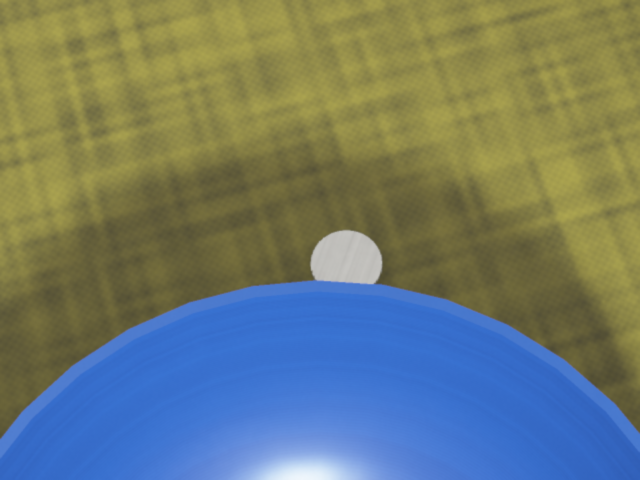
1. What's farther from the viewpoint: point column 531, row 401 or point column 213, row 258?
Farther: point column 213, row 258
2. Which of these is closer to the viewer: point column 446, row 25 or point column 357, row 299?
It's point column 357, row 299.
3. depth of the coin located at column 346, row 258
Close to 49.5 centimetres.
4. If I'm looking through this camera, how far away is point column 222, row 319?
Around 42.9 centimetres.
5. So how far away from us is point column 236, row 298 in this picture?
I'd say 42.6 centimetres.
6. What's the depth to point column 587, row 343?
It's roughly 48.6 centimetres from the lens.
